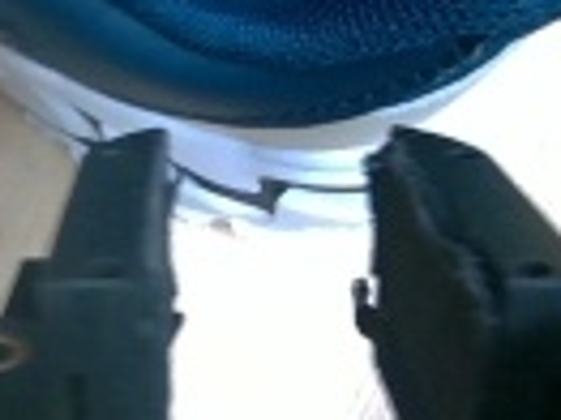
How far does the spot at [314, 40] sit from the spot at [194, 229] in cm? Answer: 7.9 centimeters
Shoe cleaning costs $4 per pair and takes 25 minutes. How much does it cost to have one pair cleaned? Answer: $4 per pair
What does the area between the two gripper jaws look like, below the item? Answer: It is a very bright, washed-out white area.
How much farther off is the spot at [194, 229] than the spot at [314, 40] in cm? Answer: 7.3 centimeters
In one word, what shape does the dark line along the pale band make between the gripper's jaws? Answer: Zigzag
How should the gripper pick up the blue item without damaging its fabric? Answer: Grip it gently by its firmer edge and avoid snagging the fabric on the jaws.
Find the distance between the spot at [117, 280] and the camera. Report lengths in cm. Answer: 8.1 centimeters
